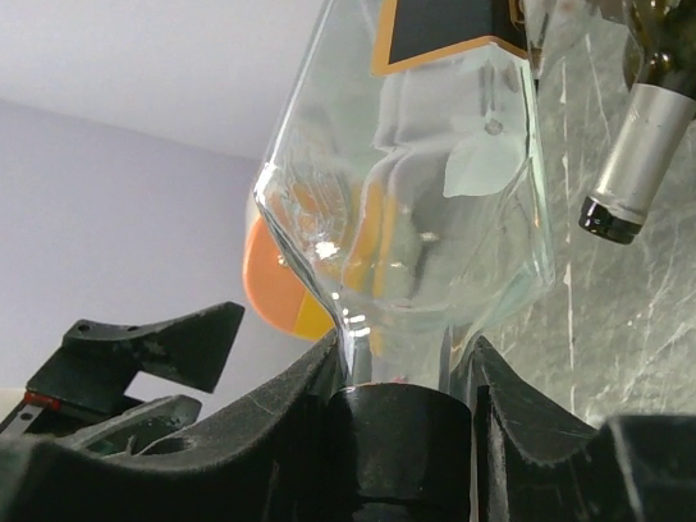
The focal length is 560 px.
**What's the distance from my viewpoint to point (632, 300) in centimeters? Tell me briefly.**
Looks like 40.8 cm.

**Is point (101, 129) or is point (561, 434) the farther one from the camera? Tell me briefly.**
Point (101, 129) is farther.

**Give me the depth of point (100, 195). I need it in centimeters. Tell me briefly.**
The depth is 90.7 cm.

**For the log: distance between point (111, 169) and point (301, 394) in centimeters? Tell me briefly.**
My estimate is 91.4 cm.

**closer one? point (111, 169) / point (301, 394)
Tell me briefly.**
point (301, 394)

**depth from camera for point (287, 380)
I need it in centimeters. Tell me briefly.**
Roughly 10.6 cm.

